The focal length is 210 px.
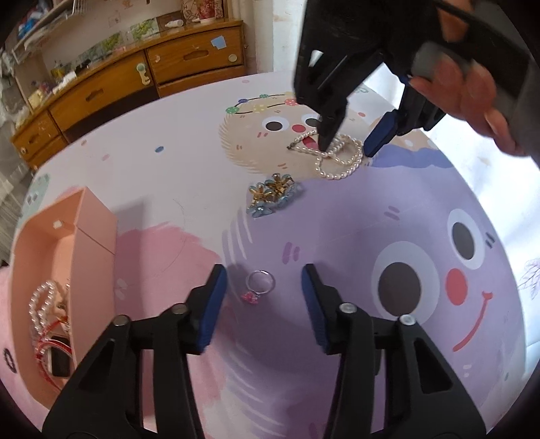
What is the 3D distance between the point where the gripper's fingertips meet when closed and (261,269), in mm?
5

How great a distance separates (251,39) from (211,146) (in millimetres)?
592

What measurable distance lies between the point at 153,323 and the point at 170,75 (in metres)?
0.81

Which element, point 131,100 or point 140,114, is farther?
point 131,100

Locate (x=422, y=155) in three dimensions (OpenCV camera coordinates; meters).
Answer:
(0.190, -0.068, 0.191)

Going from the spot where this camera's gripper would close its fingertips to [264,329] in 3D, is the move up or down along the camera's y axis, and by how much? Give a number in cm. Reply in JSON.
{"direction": "down", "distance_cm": 3.7}

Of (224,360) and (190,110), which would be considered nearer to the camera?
(224,360)

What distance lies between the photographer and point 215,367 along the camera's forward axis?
0.10 metres

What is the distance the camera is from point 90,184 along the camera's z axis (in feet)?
0.60

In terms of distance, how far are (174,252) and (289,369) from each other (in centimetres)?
11.3

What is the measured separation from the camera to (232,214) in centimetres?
15.6

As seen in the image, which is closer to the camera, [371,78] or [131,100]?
[371,78]

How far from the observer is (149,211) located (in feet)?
0.53

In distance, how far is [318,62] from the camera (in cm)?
10.0

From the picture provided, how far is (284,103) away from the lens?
0.793 ft

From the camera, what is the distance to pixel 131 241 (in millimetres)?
145

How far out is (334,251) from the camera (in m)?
0.14

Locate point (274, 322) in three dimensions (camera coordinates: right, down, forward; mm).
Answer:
(6, 68, 115)

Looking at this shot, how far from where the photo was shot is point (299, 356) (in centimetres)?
10.2

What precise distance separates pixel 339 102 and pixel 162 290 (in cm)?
18.0

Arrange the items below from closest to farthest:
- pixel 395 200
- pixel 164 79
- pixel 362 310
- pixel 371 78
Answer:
pixel 362 310 → pixel 395 200 → pixel 371 78 → pixel 164 79

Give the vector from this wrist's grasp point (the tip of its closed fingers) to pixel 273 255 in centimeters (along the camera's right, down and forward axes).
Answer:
(0.6, -0.5, 0.8)

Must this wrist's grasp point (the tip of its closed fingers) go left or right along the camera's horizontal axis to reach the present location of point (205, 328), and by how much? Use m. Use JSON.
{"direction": "left", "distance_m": 0.024}

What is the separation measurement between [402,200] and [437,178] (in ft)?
0.25

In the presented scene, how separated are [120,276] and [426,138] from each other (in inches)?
14.97

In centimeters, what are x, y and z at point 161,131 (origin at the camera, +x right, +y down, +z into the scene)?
(-13.0, -10.1, 22.3)

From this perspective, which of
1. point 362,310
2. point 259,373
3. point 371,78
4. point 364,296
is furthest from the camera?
point 371,78
